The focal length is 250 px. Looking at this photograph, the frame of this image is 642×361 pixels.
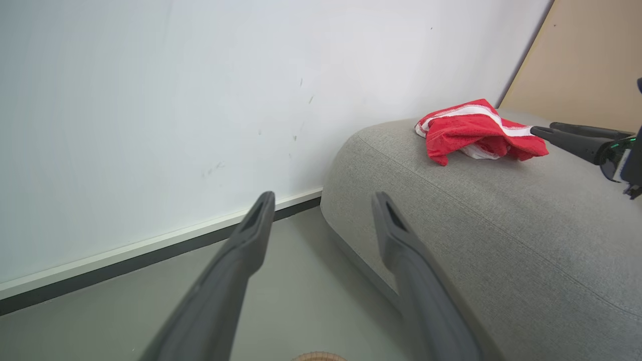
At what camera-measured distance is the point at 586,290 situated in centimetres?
27.2

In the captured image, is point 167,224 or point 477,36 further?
point 477,36

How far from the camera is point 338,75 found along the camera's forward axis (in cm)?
54.9

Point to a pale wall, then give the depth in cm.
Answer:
[151, 101], 35.6 cm

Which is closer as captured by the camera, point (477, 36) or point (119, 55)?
point (119, 55)

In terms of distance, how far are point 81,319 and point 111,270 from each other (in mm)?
93

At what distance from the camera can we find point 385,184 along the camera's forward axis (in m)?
0.432

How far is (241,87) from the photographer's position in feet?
1.412

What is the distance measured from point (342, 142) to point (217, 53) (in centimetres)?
38.7

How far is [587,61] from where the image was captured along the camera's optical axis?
0.876 metres

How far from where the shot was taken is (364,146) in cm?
47.3

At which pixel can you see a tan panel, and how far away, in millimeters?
[587,60], 874 millimeters

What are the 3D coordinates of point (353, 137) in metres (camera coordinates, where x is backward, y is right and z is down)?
(-0.506, 0.064, -0.113)

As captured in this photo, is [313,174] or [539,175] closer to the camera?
[539,175]

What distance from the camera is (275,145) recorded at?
1.789 feet

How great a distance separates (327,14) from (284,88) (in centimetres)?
16.1

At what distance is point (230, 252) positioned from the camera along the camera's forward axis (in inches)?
3.16

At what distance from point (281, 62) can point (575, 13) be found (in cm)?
124.0

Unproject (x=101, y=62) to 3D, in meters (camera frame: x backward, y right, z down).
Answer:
(-0.298, -0.292, -0.170)
